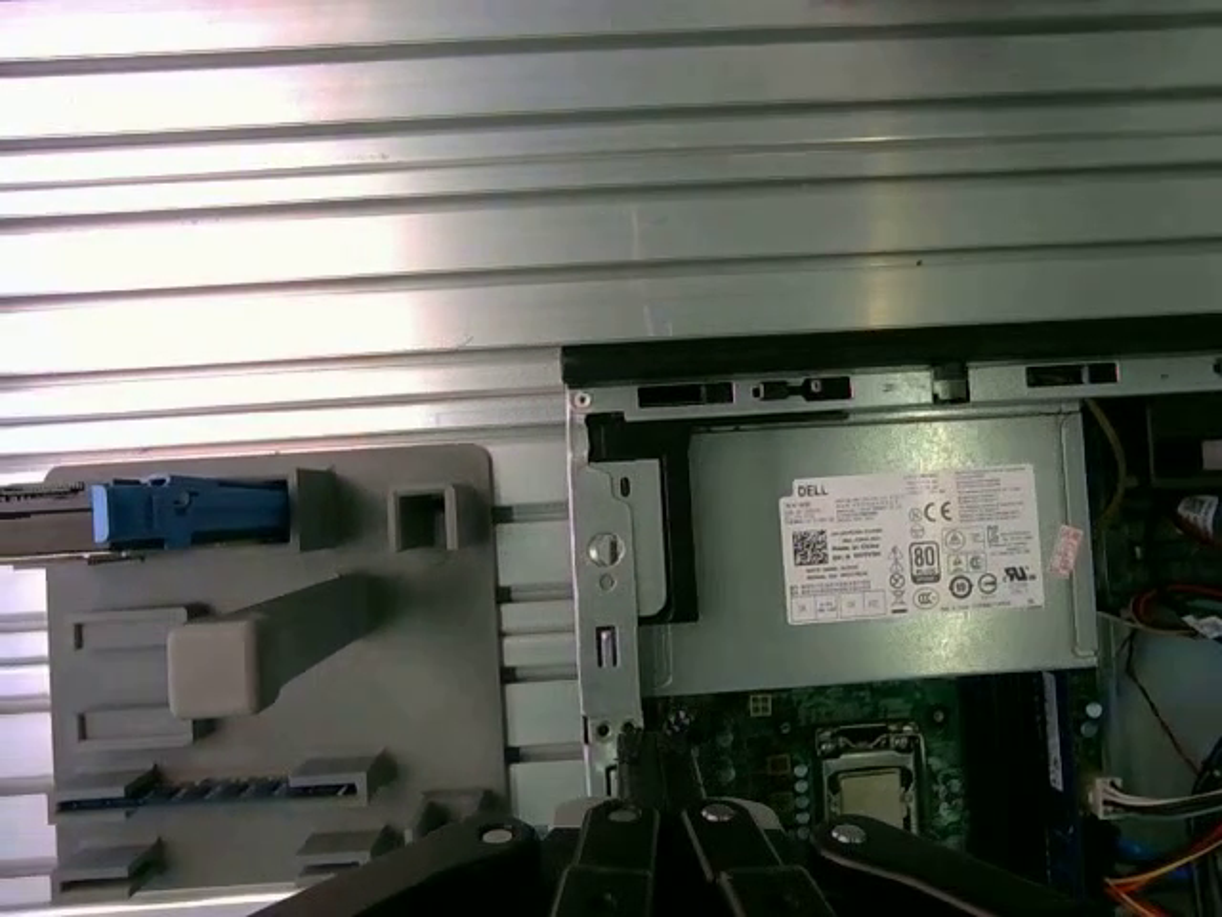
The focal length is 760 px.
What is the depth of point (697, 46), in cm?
38.3
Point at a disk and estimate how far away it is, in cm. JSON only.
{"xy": [180, 511], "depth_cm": 24.8}
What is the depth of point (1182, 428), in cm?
22.7
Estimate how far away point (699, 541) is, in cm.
22.0
